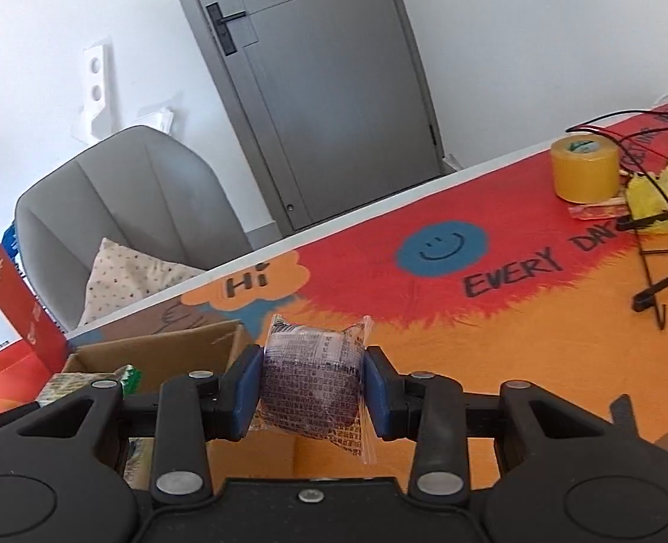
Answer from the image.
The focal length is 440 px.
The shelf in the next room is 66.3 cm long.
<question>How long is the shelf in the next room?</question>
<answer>66.3 cm</answer>
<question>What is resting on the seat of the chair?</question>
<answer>A spotted cushion</answer>
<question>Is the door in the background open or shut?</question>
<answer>The door is shut.</answer>
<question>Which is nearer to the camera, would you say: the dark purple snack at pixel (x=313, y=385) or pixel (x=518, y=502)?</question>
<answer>pixel (x=518, y=502)</answer>
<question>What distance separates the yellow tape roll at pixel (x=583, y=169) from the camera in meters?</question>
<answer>0.378 metres</answer>
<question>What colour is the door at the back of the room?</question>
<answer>Grey</answer>
